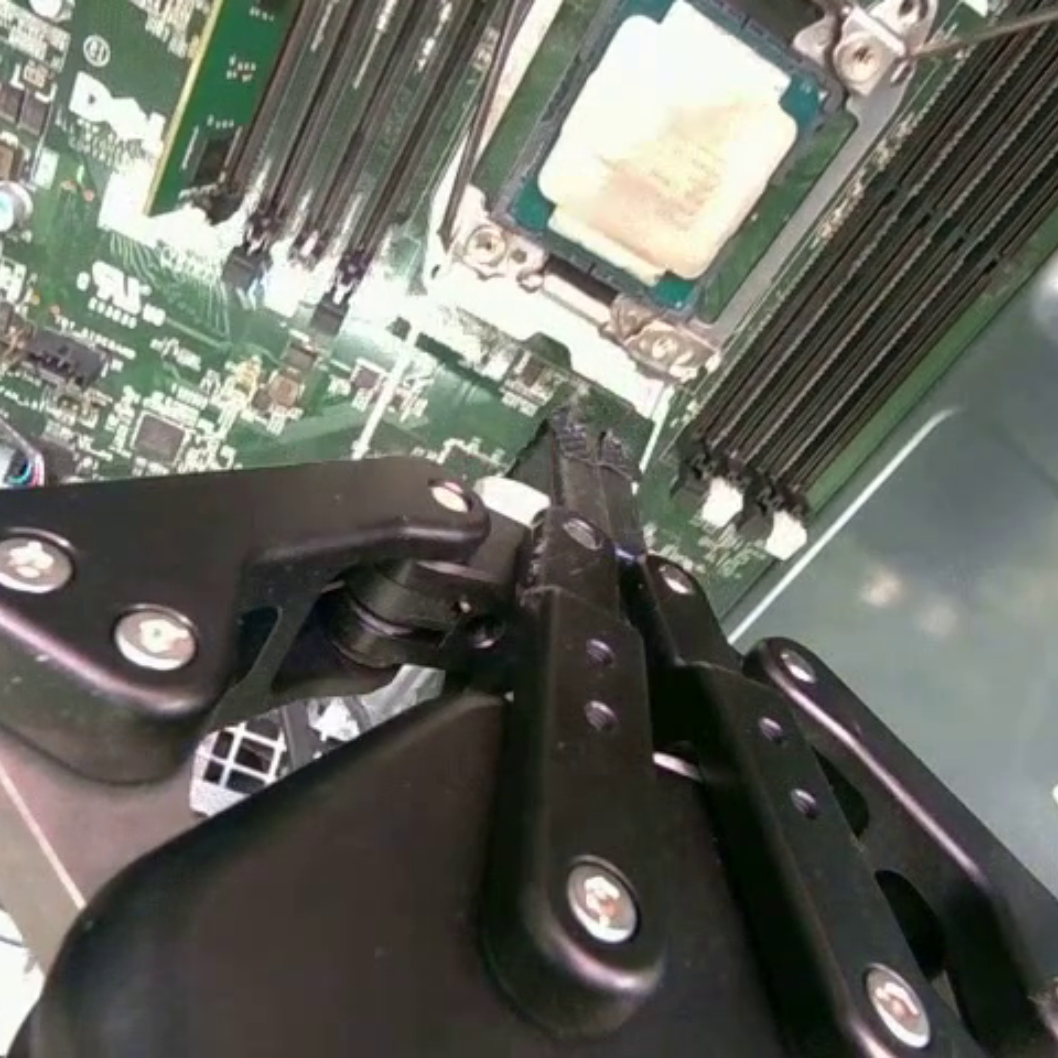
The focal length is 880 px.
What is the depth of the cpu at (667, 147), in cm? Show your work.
Actual span ≈ 4.4 cm
Edges: (580, 91), (755, 205)
Span in pixels = √((755 - 580)² + (205 - 91)²) = 209 px
Distance from the camera = focal length · actual span / span in pixels = 880 · 4.4 / 209 = 18.5 cm
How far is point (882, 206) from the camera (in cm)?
19.1
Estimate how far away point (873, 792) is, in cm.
10.3
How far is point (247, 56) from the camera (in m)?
0.16
